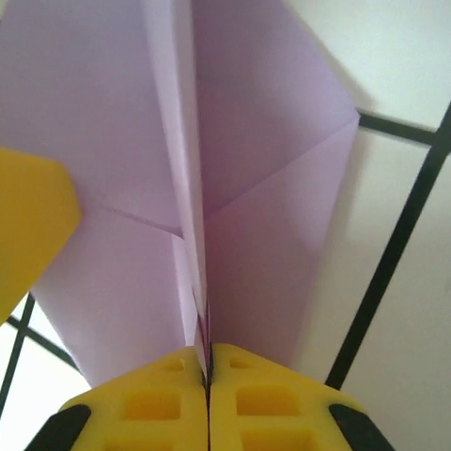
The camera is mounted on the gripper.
[request] find the forward offset of the paper near 198,122 from the fingertips along the gripper's pointing direction
Answer in cm. Number only.
[reply] 4.0
[request] How far above or below the gripper's pointing line does the paper near 198,122 sit in the in-hand camera in cm? Number only. Count up as positive.
[reply] 5.2
